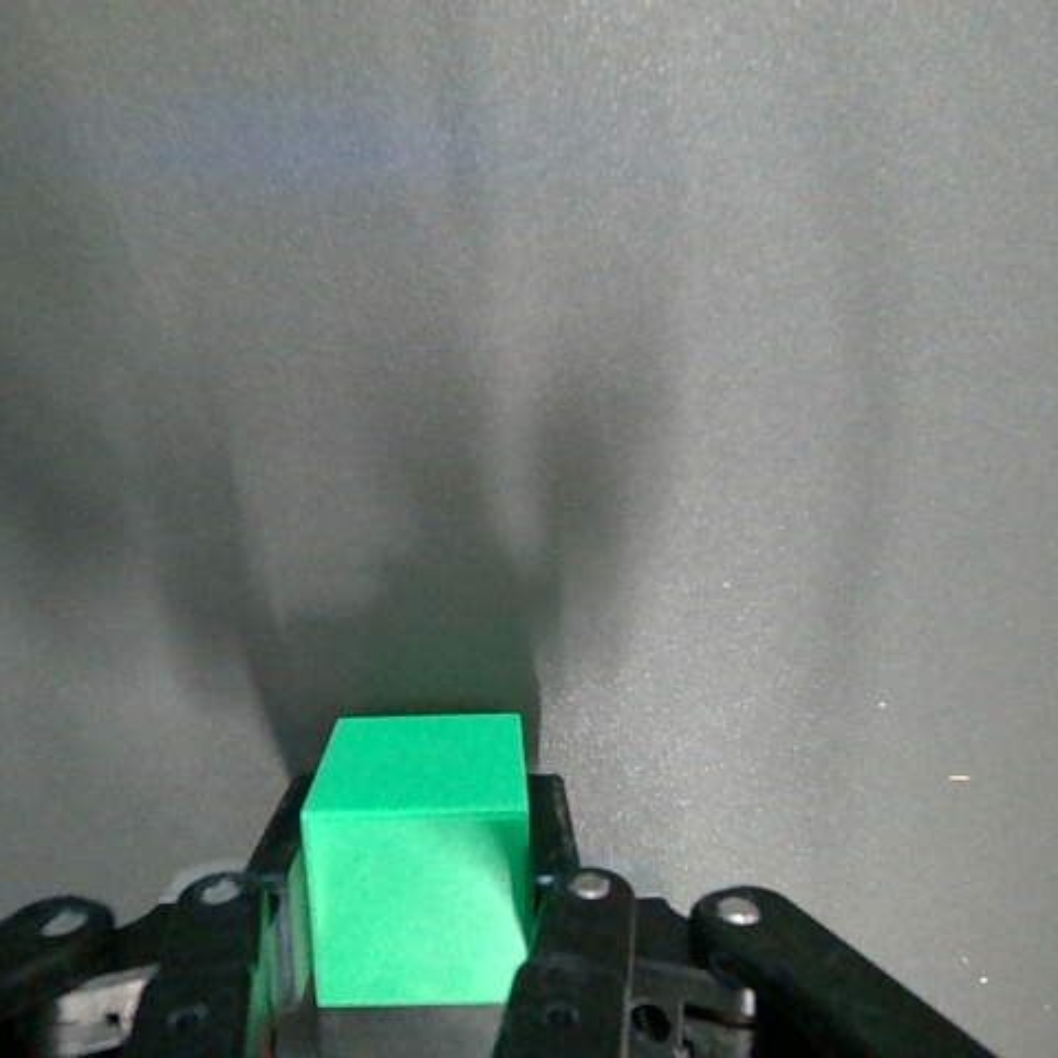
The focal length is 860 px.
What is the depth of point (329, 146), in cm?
13.2
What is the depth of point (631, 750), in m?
0.166
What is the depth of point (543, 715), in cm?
16.4
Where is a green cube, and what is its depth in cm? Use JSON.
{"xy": [415, 821], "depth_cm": 13.0}
